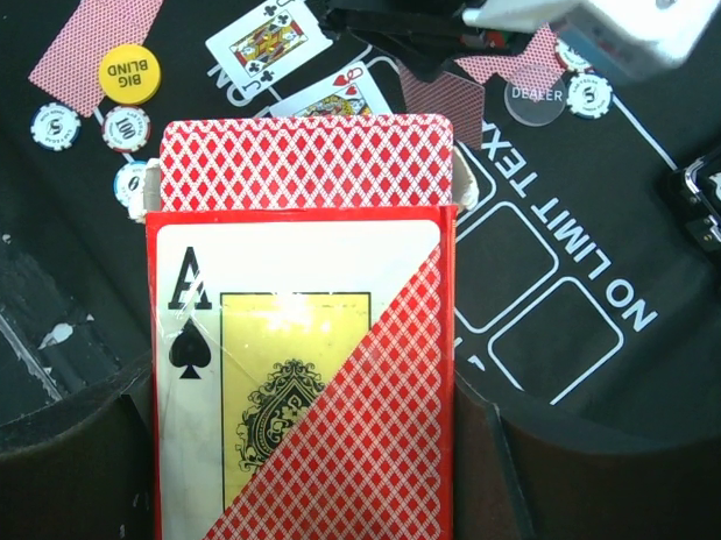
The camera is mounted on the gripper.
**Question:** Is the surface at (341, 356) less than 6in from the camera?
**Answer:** yes

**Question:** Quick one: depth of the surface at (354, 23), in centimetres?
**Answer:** 24.5cm

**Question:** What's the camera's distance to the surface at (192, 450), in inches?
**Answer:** 3.7in

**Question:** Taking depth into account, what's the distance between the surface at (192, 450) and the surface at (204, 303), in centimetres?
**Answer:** 3.0cm

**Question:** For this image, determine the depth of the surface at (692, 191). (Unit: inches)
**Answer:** 15.8in

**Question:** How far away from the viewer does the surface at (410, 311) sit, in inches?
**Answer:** 4.1in

